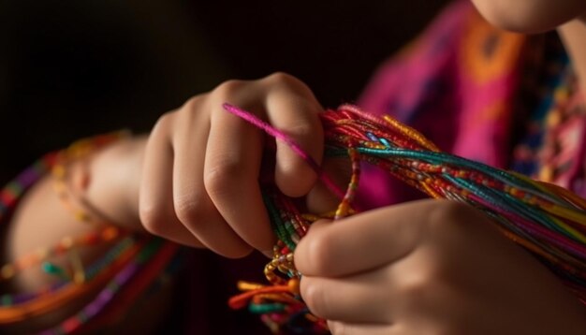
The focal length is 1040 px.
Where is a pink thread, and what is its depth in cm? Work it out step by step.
Location: (288, 142)
Endpoints: (224, 103), (344, 192)
Apparent size = sqrt((344 - 224)**2 + (192 - 103)**2) = 149 px
Actual size ~ 7.2 cm
Distance = focal length * actual size / apparent size = 1040 * 7.2 / 149 = 50.3 cm
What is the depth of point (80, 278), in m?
0.682
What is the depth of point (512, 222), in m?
0.466
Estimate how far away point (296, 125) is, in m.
0.511
